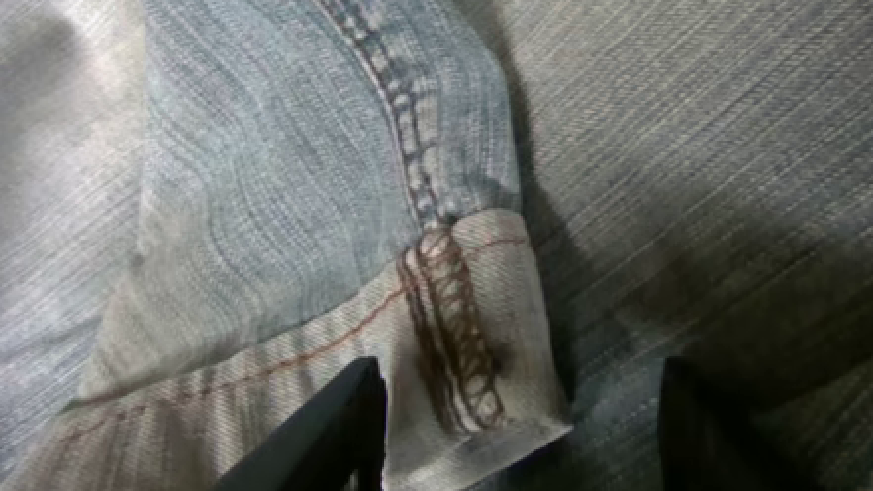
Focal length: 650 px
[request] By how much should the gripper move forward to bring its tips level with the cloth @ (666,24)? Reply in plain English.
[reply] Estimated 2.6 cm.
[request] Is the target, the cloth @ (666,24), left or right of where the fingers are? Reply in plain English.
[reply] Should be right.
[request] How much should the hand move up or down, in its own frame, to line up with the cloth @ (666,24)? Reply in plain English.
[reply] Looks like 4.8 cm up.
